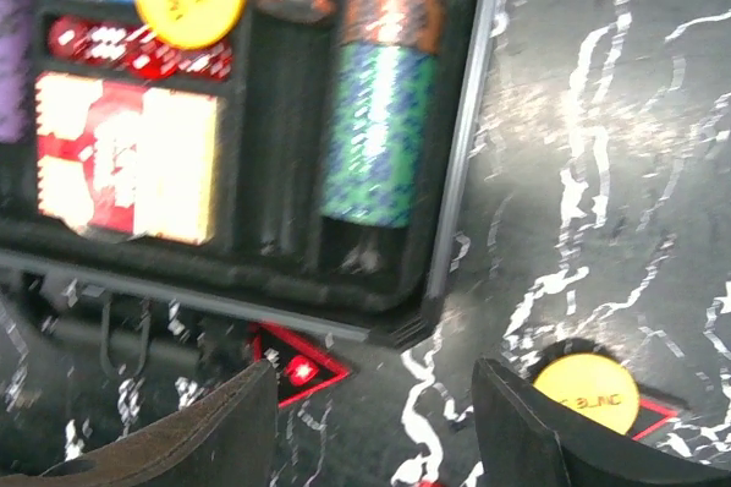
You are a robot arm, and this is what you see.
(1) hmm, the red-edged triangle seen at (307,366)... left of my hand or right?
Solution: left
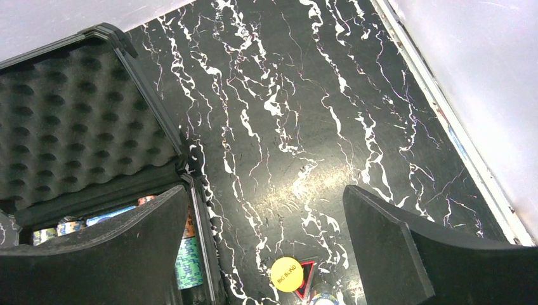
(2) hmm, the yellow disc seen at (286,269)... left of my hand or right?
Solution: right
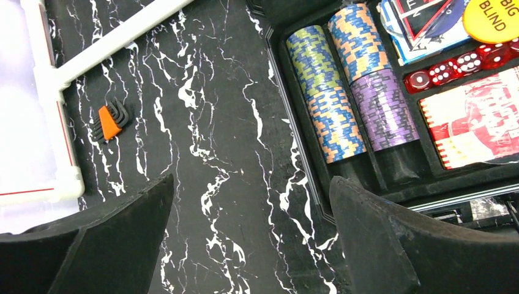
(3) hmm, the yellow BIG BLIND disc seen at (491,15)... left of my hand or right?
Solution: right
